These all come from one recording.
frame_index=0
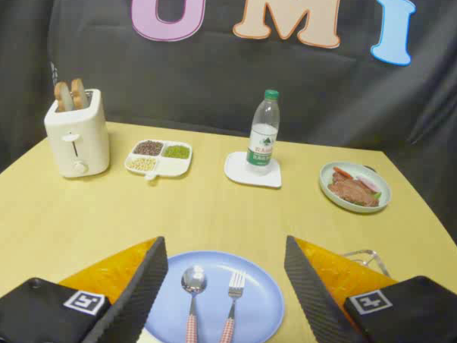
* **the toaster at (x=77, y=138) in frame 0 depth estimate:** 17.6 inches
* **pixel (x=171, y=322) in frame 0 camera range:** 10.4 inches
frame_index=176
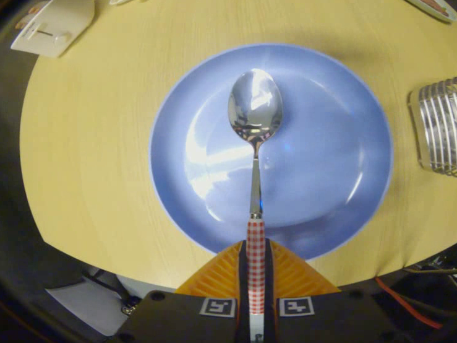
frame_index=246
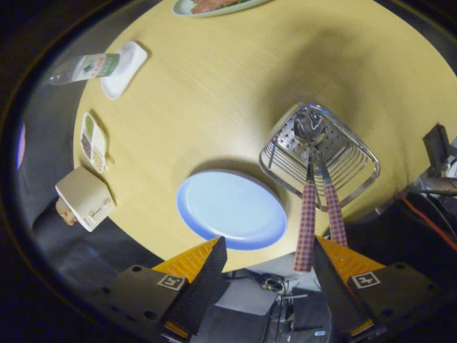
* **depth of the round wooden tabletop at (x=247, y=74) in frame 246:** 7.8 inches
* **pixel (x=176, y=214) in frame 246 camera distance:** 14.4 inches
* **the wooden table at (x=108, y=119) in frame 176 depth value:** 8.0 inches
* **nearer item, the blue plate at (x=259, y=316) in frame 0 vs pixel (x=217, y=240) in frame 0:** The blue plate at (x=259, y=316) in frame 0
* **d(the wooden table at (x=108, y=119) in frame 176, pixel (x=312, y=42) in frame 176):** 9.6 inches
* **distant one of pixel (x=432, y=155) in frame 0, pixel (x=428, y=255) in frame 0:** Pixel (x=432, y=155) in frame 0
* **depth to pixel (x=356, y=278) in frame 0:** 3.6 inches
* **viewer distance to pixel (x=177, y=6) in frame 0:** 24.5 inches
